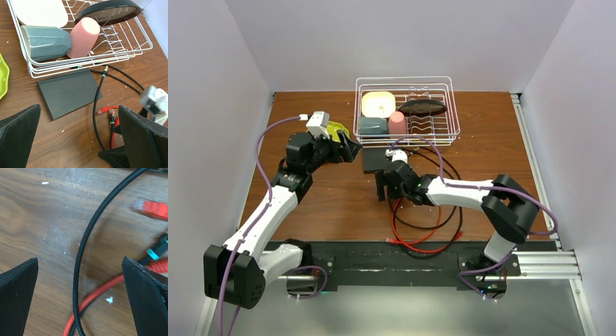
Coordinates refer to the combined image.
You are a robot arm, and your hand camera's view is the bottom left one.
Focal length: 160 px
What's the distance from my viewpoint to the teal-ringed plug near (x=162, y=244)? In cm, please.
15.4 centimeters
Verify: TCP axis passes within 3 centimeters of the teal-ringed plug near (x=162, y=244). Write 1 for yes and 0 for no.
0
